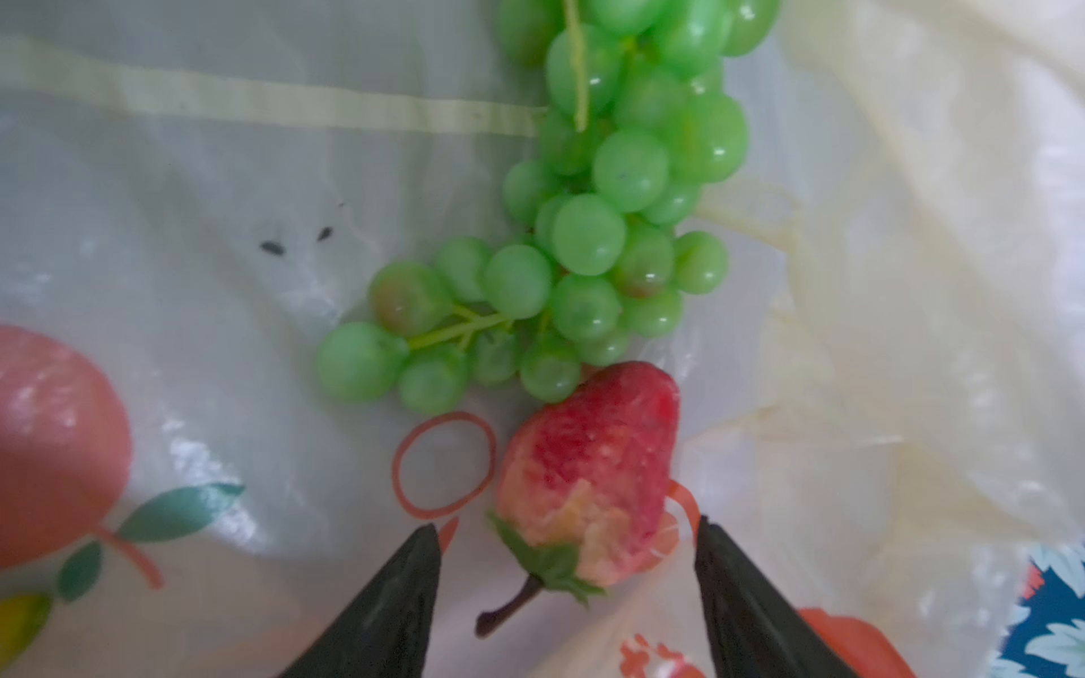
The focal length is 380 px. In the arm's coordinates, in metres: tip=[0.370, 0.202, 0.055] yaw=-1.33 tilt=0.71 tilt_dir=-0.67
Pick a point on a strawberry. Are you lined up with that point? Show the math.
Strawberry: at (585, 467)
Where the gripper would land if it went straight down: (524, 512)
Error right in the picture ≈ 0.014 m
Error up in the picture ≈ 0.013 m
Picture right, in the arm's axes = (cos(yaw), sin(yaw)) = (cos(-1.33), sin(-1.33)) = (0.238, -0.971)
Picture up, in the arm's axes = (-sin(yaw), cos(yaw)) = (0.971, 0.238)
Move = error right × picture right + error up × picture up = 0.014 × (0.238, -0.971) + 0.013 × (0.971, 0.238) = (0.016, -0.011) m
Target = tip + move = (0.370, 0.202) + (0.016, -0.011) = (0.386, 0.191) m
Distance to move = √(0.016² + (-0.011)²) = 0.019 m
Lined up (within 0.02 m)? 0.019 < 0.02, so yes
